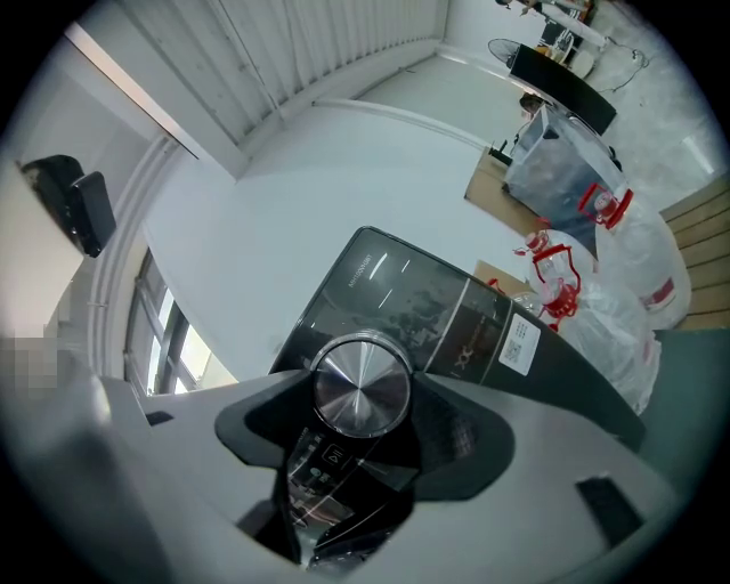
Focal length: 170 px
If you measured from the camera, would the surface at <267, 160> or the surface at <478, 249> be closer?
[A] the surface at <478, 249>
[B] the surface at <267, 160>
[A] the surface at <478, 249>
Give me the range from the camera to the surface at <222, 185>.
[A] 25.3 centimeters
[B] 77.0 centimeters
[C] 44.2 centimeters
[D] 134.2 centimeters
[D] 134.2 centimeters
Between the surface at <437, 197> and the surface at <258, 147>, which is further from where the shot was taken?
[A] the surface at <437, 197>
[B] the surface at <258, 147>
[B] the surface at <258, 147>
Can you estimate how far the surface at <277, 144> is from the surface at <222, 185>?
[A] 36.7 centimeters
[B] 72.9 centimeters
[B] 72.9 centimeters
